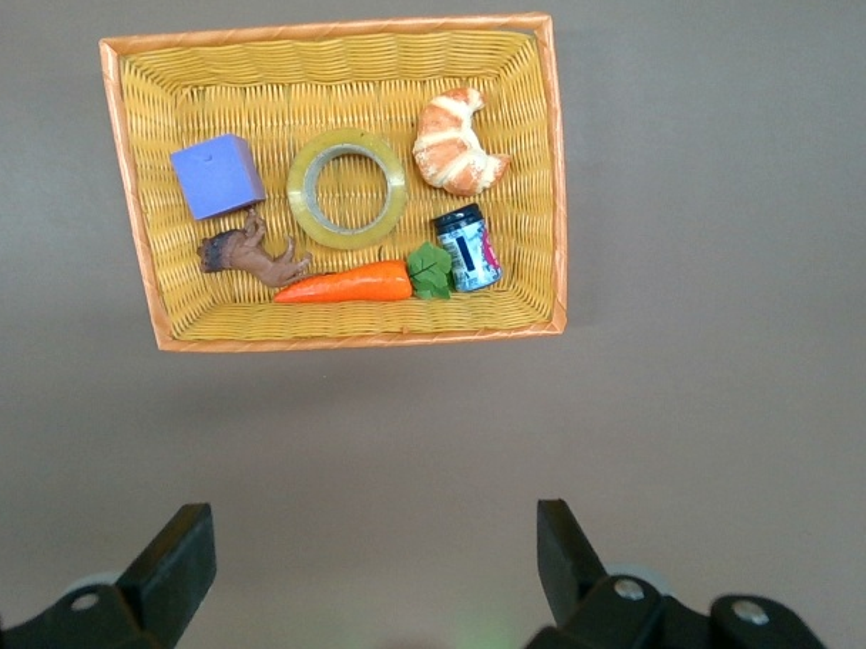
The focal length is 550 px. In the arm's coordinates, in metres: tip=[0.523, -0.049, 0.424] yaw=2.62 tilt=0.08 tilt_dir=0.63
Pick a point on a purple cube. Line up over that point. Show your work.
Purple cube: pixel (215, 171)
Where the gripper would land: (411, 296)
Gap right in the picture ≈ -0.174 m
Gap up in the picture ≈ 0.120 m
Picture right, in the arm's axes = (cos(yaw), sin(yaw)) = (cos(2.62), sin(2.62)) = (-0.867, 0.498)
Picture up, in the arm's axes = (-sin(yaw), cos(yaw)) = (-0.498, -0.867)
Move = gap right × picture right + gap up × picture up = -0.174 × (-0.867, 0.498) + 0.120 × (-0.498, -0.867) = (0.091, -0.191) m
Goal = tip + move = (0.523, -0.049) + (0.091, -0.191) = (0.614, -0.240) m
Length of the move = √(0.091² + (-0.191)²) = 0.212 m
Lined up to begin with (within 0.02 m)? 0.212 ≥ 0.02, so no
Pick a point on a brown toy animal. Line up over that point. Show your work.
Brown toy animal: pixel (234, 249)
Where the gripper would land: (411, 296)
Gap right in the picture ≈ -0.173 m
Gap up in the picture ≈ 0.048 m
Picture right, in the arm's axes = (cos(yaw), sin(yaw)) = (cos(2.62), sin(2.62)) = (-0.867, 0.498)
Picture up, in the arm's axes = (-sin(yaw), cos(yaw)) = (-0.498, -0.867)
Move = gap right × picture right + gap up × picture up = -0.173 × (-0.867, 0.498) + 0.048 × (-0.498, -0.867) = (0.126, -0.128) m
Goal = tip + move = (0.523, -0.049) + (0.126, -0.128) = (0.649, -0.177) m
Length of the move = √(0.126² + (-0.128)²) = 0.180 m
Lined up to begin with (within 0.02 m)? 0.180 ≥ 0.02, so no
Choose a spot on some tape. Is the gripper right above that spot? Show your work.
Tape: pixel (339, 143)
Where the gripper would land: (411, 296)
Gap right in the picture ≈ -0.066 m
Gap up in the picture ≈ 0.148 m
Picture right, in the arm's axes = (cos(yaw), sin(yaw)) = (cos(2.62), sin(2.62)) = (-0.867, 0.498)
Picture up, in the arm's axes = (-sin(yaw), cos(yaw)) = (-0.498, -0.867)
Move = gap right × picture right + gap up × picture up = -0.066 × (-0.867, 0.498) + 0.148 × (-0.498, -0.867) = (-0.016, -0.161) m
Goal = tip + move = (0.523, -0.049) + (-0.016, -0.161) = (0.507, -0.210) m
Length of the move = √((-0.016)² + (-0.161)²) = 0.162 m
Lined up (within 0.02 m)? 0.162 ≥ 0.02, so no
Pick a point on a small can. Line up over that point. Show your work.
Small can: pixel (462, 232)
Where the gripper would land: (411, 296)
Gap right in the picture ≈ 0.048 m
Gap up in the picture ≈ 0.063 m
Picture right, in the arm's axes = (cos(yaw), sin(yaw)) = (cos(2.62), sin(2.62)) = (-0.867, 0.498)
Picture up, in the arm's axes = (-sin(yaw), cos(yaw)) = (-0.498, -0.867)
Move = gap right × picture right + gap up × picture up = 0.048 × (-0.867, 0.498) + 0.063 × (-0.498, -0.867) = (-0.073, -0.031) m
Goal = tip + move = (0.523, -0.049) + (-0.073, -0.031) = (0.450, -0.080) m
Length of the move = √((-0.073)² + (-0.031)²) = 0.079 m
Lined up to begin with (within 0.02 m)? 0.079 ≥ 0.02, so no
